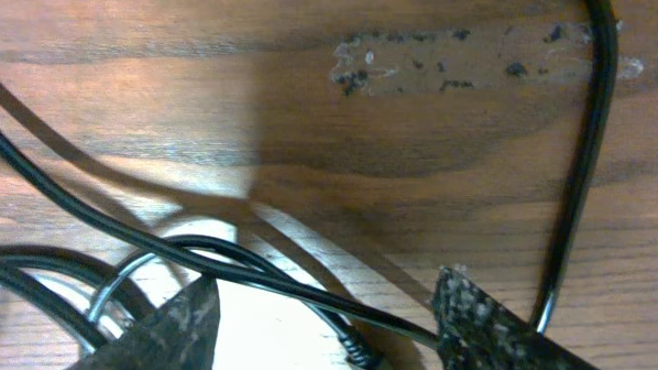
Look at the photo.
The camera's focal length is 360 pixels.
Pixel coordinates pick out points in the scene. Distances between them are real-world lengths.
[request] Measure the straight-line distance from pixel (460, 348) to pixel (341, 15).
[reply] approximately 3.4 inches
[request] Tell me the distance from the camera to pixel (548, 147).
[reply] approximately 4.0 inches
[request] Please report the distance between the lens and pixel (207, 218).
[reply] approximately 4.2 inches
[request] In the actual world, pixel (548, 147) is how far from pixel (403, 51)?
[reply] approximately 2.0 inches
